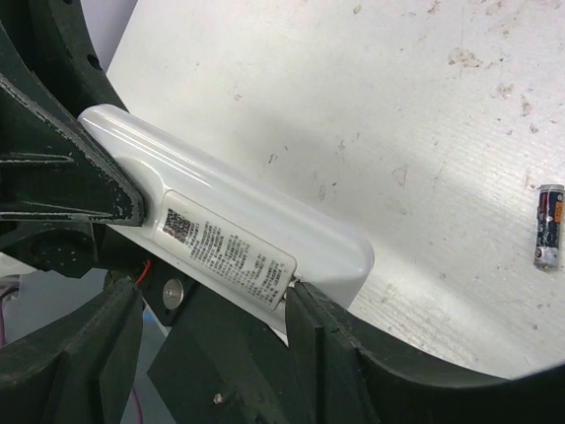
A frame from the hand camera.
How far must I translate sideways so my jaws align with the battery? Should be 6.7 inches to the right.
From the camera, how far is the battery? Its depth is about 8.4 inches.
